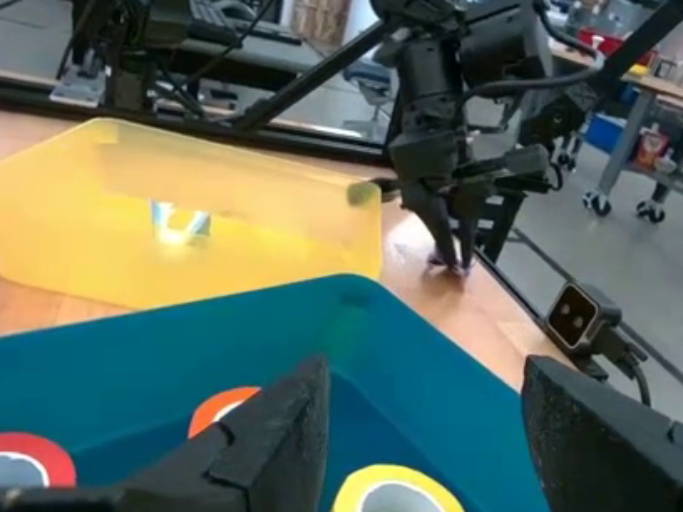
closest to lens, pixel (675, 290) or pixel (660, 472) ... Pixel (660, 472)
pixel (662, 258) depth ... 11 feet
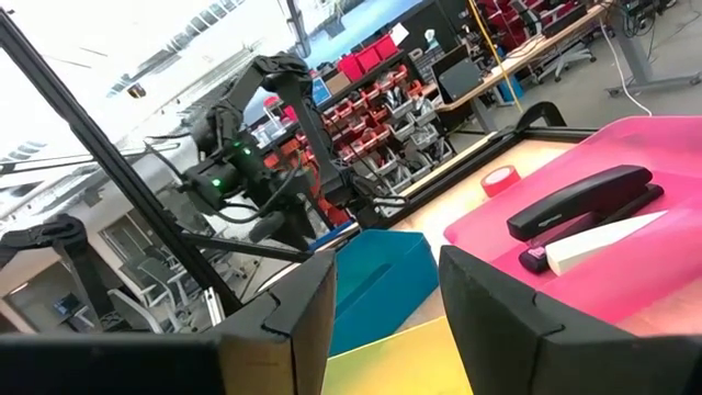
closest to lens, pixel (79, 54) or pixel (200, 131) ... Pixel (200, 131)
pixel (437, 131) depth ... 8 feet
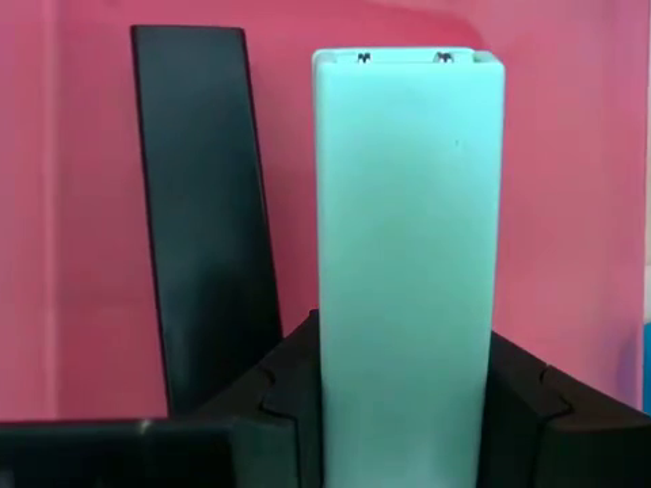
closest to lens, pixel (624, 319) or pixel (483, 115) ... Pixel (483, 115)
